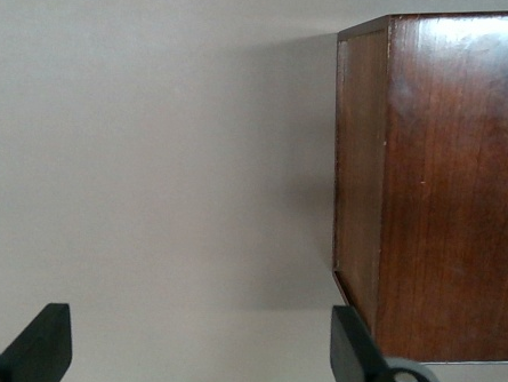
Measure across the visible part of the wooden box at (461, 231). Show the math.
Actual span: about 33.7 cm
Edges: (461, 14), (461, 359)
Apparent span = 359 - 14 = 345 px
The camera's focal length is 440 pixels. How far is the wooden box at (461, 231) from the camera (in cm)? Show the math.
Depth = focal length * actual span / apparent span = 440 * 33.7 / 345 = 43.0 cm
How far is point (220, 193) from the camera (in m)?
0.639
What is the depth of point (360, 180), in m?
0.490
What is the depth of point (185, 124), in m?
0.620
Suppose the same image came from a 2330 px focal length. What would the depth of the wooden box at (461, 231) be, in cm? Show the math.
Depth = focal length * actual span / apparent span = 2330 * 33.7 / 345 = 227.6 cm
